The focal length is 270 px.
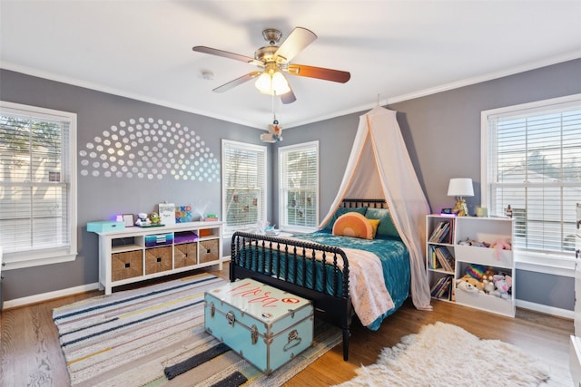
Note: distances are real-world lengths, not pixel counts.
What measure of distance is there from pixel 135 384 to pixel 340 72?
2.72 m

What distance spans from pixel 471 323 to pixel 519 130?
7.11 feet

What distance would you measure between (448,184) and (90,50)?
4.22 m

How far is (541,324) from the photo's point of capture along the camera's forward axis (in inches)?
103

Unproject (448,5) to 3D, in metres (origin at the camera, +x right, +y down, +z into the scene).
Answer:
(1.16, -1.38, 2.00)

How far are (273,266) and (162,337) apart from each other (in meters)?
1.15

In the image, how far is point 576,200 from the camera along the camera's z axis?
2719mm

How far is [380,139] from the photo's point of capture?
11.5 ft

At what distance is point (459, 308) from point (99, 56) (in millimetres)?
4640

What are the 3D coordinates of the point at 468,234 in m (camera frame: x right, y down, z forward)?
(2.16, 0.49, 3.28)

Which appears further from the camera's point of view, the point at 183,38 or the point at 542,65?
the point at 542,65

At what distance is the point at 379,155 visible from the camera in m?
3.46

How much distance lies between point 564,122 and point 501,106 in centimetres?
57

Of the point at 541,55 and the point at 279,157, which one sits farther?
the point at 279,157

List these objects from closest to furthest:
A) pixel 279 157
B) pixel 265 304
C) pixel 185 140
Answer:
pixel 265 304
pixel 185 140
pixel 279 157

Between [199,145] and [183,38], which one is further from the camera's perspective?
[199,145]

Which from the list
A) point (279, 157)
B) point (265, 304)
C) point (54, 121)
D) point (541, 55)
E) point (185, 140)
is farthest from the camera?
point (279, 157)

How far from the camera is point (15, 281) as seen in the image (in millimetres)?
3014

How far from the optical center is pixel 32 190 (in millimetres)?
3133

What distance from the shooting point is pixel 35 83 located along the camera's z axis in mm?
3090

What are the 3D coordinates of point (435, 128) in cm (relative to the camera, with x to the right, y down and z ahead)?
(191, -86, 357)

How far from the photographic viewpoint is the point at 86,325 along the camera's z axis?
2.59 meters

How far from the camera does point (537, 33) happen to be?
7.69 feet
